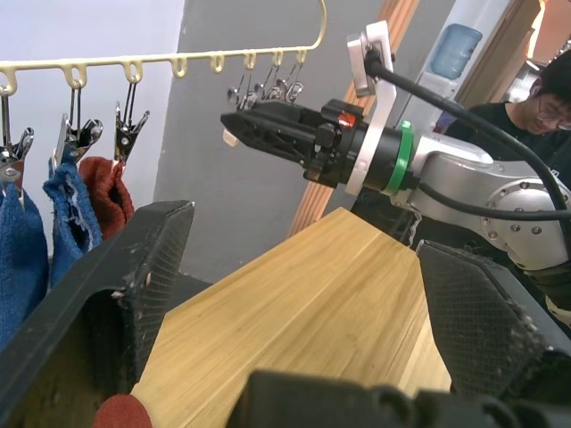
What's the additional depth of the surface at 538,283 compared with the surface at 186,229? I need it in centimetres. Digits only.
16.1
Tell me the distance from the camera to the surface at 372,248. I need it in centimetres. Digits only.
61.6
How much depth separates the surface at 483,372 from the person at 554,93? I need it in centimetres. Digits only.
80.9
